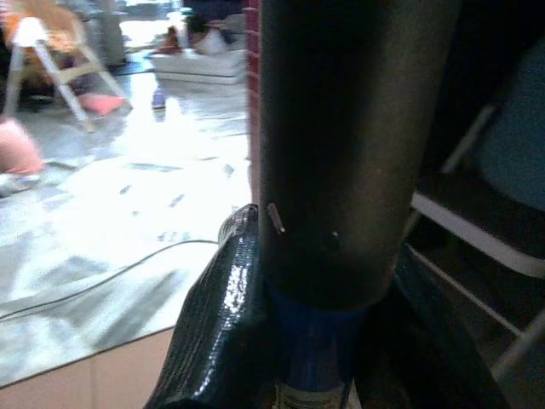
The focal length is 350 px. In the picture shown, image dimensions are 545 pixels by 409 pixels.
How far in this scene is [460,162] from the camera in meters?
1.01

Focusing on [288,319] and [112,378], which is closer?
[288,319]

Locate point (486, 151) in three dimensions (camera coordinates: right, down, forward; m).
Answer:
(0.583, -0.132, 0.939)

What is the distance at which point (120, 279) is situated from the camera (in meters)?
1.21

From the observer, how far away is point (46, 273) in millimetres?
1235

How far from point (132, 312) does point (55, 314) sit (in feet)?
0.77

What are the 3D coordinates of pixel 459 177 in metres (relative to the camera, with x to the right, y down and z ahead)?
(0.512, -0.060, 0.945)

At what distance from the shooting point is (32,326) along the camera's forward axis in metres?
1.05

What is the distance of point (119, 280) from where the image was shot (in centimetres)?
120.4

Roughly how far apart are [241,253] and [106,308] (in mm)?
1208

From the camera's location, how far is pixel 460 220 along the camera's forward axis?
0.80 m

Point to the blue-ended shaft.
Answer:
(328, 152)

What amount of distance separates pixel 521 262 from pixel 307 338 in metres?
0.82

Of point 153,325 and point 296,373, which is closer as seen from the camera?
point 296,373

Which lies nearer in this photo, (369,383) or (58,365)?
(369,383)

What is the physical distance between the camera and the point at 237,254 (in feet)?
0.22

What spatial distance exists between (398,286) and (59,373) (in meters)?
1.15

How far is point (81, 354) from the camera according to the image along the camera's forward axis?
38.51 inches
